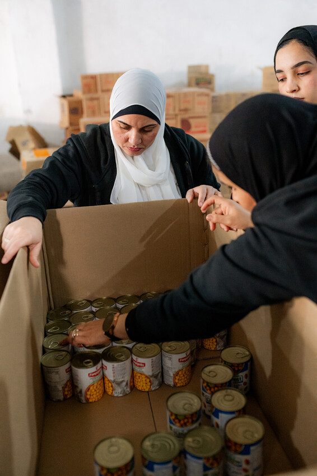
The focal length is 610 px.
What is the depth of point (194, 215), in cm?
164.7
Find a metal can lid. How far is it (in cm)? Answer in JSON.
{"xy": [113, 452], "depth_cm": 108.8}
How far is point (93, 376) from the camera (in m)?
1.342
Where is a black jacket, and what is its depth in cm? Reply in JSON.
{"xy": [98, 172], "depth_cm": 176.9}
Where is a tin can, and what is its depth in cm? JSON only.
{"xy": [244, 446], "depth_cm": 111.3}
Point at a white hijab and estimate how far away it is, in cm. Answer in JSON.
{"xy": [155, 157], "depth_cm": 183.9}
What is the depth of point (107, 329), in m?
1.263
